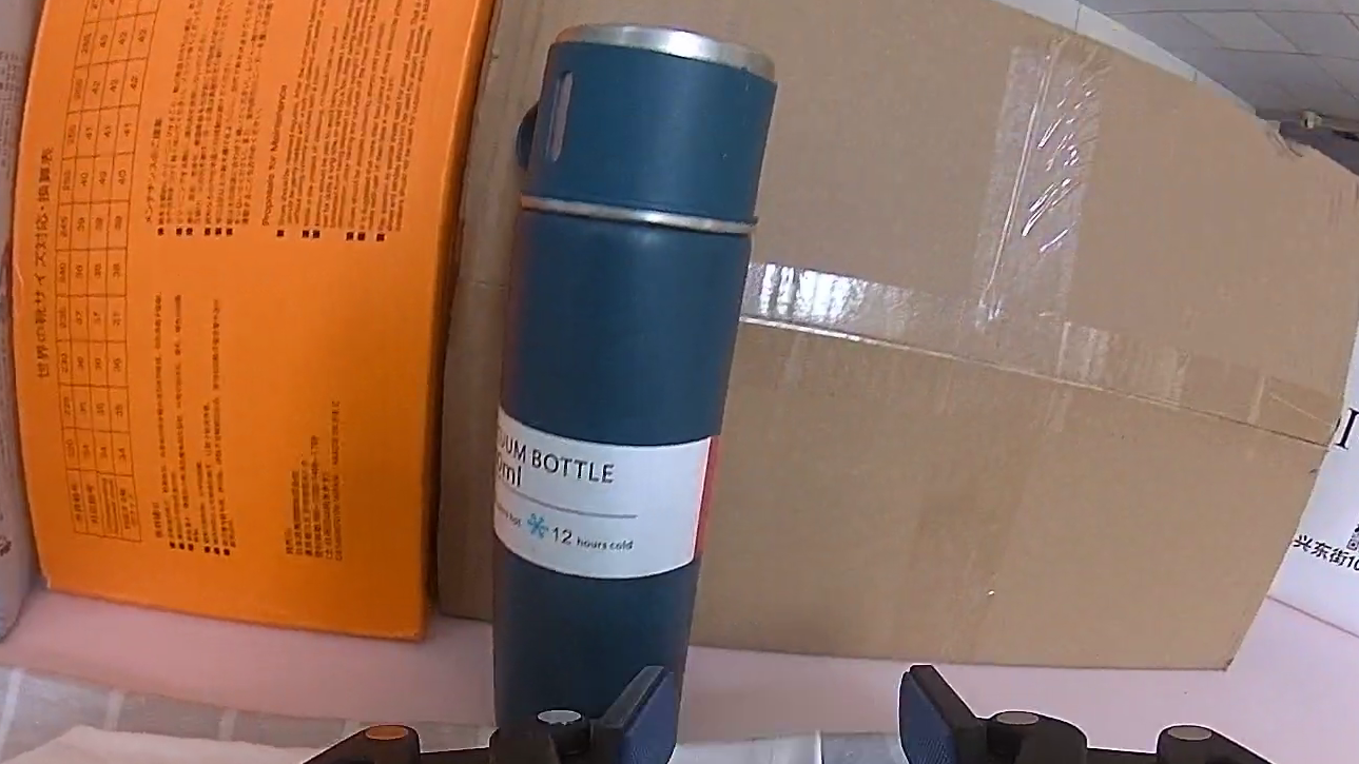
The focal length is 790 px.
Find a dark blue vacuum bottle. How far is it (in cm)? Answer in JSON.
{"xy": [641, 149], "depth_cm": 15.8}
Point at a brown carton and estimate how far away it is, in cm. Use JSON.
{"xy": [1051, 306], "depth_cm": 26.8}
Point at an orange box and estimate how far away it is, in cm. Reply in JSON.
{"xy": [255, 73], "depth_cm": 18.0}
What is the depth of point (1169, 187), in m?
0.26
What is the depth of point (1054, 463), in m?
0.29
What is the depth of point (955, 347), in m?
0.27
